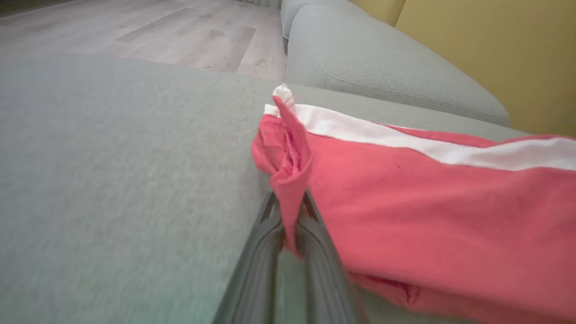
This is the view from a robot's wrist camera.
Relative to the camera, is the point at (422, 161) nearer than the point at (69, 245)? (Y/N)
N
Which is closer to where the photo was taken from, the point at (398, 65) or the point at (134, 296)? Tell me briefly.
Looks like the point at (134, 296).
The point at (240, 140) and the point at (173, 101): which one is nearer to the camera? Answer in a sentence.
That's the point at (240, 140).
